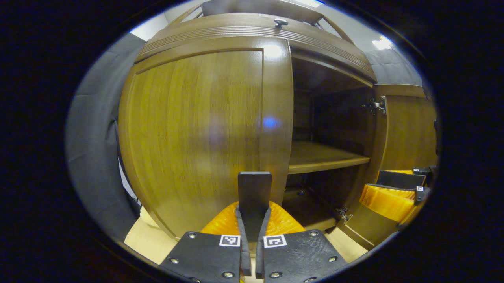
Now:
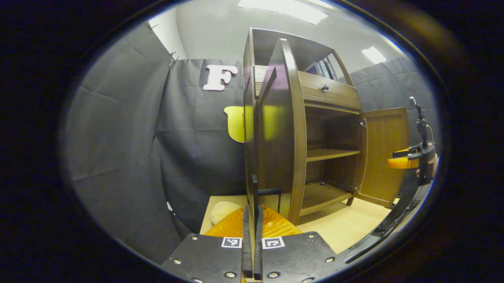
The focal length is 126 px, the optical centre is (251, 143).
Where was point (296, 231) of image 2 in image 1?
on the gripper
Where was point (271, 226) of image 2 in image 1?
on the gripper
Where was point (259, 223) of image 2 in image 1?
on the gripper
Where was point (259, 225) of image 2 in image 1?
on the gripper
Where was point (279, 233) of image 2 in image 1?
on the gripper
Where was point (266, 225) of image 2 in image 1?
on the gripper
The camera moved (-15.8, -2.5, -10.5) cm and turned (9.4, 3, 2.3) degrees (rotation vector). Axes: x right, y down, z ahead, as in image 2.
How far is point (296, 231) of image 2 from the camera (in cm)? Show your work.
Same point in image 1: it moves with the camera, so can't triangulate
Depth ≈ 7.1 cm
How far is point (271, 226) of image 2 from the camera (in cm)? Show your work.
Same point in image 1: it moves with the camera, so can't triangulate
Depth ≈ 8.3 cm
